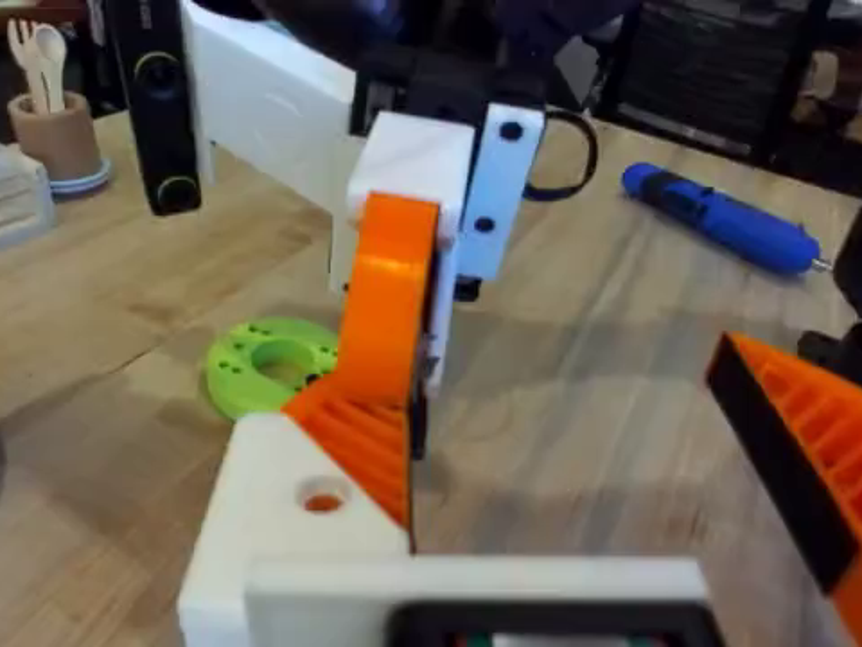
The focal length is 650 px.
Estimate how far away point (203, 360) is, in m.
0.41
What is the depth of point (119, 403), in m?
0.38
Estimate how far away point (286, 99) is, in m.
0.26
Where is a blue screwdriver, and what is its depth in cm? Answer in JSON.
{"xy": [774, 243], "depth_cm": 59.8}
